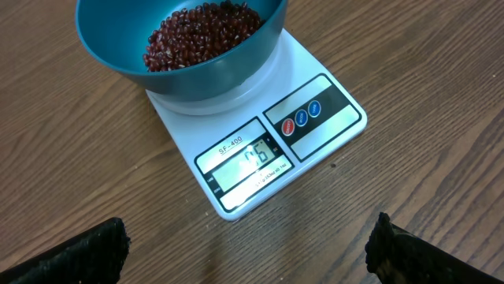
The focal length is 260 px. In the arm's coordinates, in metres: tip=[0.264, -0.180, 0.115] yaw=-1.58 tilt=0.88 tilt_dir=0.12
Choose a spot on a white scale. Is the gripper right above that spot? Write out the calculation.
White scale: pixel (254, 134)
Going straight down, the gripper lands at: (274, 245)
Offset right in the image ≈ -0.013 m
Offset up in the image ≈ 0.090 m
Image right, in the arm's axes = (cos(yaw), sin(yaw)) = (cos(-1.58), sin(-1.58)) = (-0.009, -1.000)
Image up, in the arm's axes = (-sin(yaw), cos(yaw)) = (1.000, -0.009)
Move = offset right · image right + offset up · image up = -0.013 · (-0.009, -1.000) + 0.090 · (1.000, -0.009) = (0.090, 0.012) m
Goal = tip + move = (0.264, -0.180) + (0.090, 0.012) = (0.354, -0.168) m
Length of the move = √(0.090² + 0.012²) = 0.091 m
Lined up (within 0.02 m)? 0.091 ≥ 0.02, so no
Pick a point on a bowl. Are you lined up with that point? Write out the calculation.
Bowl: pixel (116, 23)
Going straight down, the gripper lands at: (274, 245)
Offset right in the image ≈ -0.131 m
Offset up in the image ≈ 0.180 m
Image right, in the arm's axes = (cos(yaw), sin(yaw)) = (cos(-1.58), sin(-1.58)) = (-0.009, -1.000)
Image up, in the arm's axes = (-sin(yaw), cos(yaw)) = (1.000, -0.009)
Move = offset right · image right + offset up · image up = -0.131 · (-0.009, -1.000) + 0.180 · (1.000, -0.009) = (0.181, 0.129) m
Goal = tip + move = (0.264, -0.180) + (0.181, 0.129) = (0.445, -0.051) m
Length of the move = √(0.181² + 0.129²) = 0.222 m
Lined up (within 0.02 m)? 0.222 ≥ 0.02, so no
